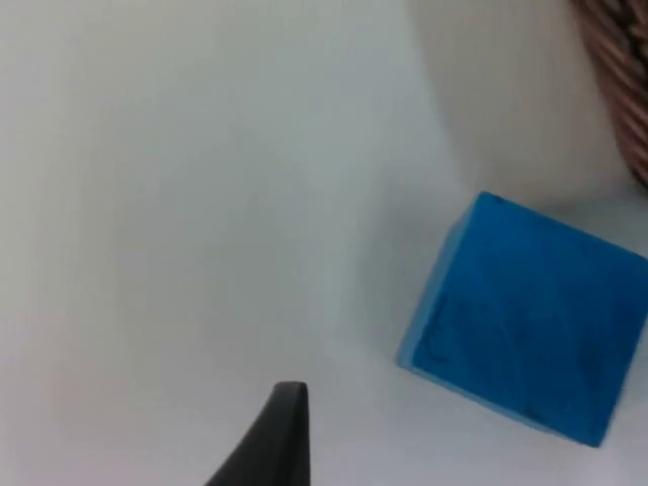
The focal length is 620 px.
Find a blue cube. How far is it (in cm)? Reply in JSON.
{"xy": [527, 319], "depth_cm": 15.4}
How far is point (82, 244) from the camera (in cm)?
21.2
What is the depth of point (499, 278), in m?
0.157
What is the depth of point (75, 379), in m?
0.203
